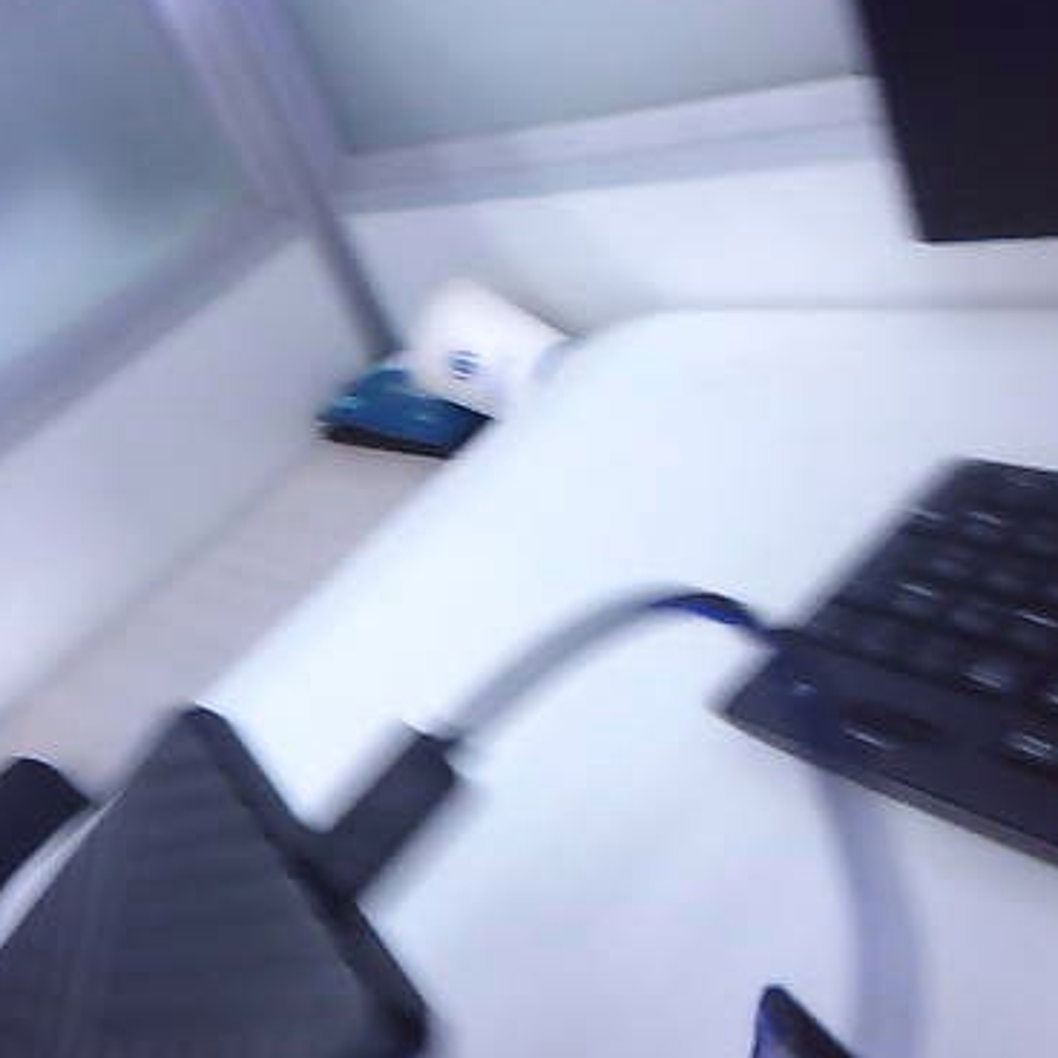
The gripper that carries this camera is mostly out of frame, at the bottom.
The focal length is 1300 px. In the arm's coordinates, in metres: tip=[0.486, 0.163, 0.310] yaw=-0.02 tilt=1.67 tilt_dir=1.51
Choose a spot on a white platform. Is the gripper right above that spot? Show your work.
White platform: pixel (590, 921)
Going straight down, the gripper lands: below the picture
Offset right in the picture ≈ -0.015 m
Offset up in the picture ≈ 0.230 m
Picture right, in the arm's axes = (cos(yaw), sin(yaw)) = (cos(-0.02), sin(-0.02)) = (1.000, -0.020)
Picture up, in the arm's axes = (-sin(yaw), cos(yaw)) = (0.020, 1.000)
Move = offset right · picture right + offset up · picture up = -0.015 · (1.000, -0.020) + 0.230 · (0.020, 1.000) = (-0.010, 0.230) m
New position = tip + move = (0.486, 0.163) + (-0.010, 0.230) = (0.476, 0.393) m
Length of the move = √((-0.010)² + 0.230²) = 0.230 m
Lined up (within 0.02 m)? 0.230 ≥ 0.02, so no
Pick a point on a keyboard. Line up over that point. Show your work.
Keyboard: pixel (1042, 656)
Going straight down, the gripper lands: below the picture
Offset right in the picture ≈ 0.130 m
Offset up in the picture ≈ 0.251 m
Picture right, in the arm's axes = (cos(yaw), sin(yaw)) = (cos(-0.02), sin(-0.02)) = (1.000, -0.020)
Picture up, in the arm's axes = (-sin(yaw), cos(yaw)) = (0.020, 1.000)
Move = offset right · picture right + offset up · picture up = 0.130 · (1.000, -0.020) + 0.251 · (0.020, 1.000) = (0.135, 0.248) m
New position = tip + move = (0.486, 0.163) + (0.135, 0.248) = (0.621, 0.411) m
Length of the move = √(0.135² + 0.248²) = 0.282 m
Lined up before the move (within 0.02 m)? 0.282 ≥ 0.02, so no
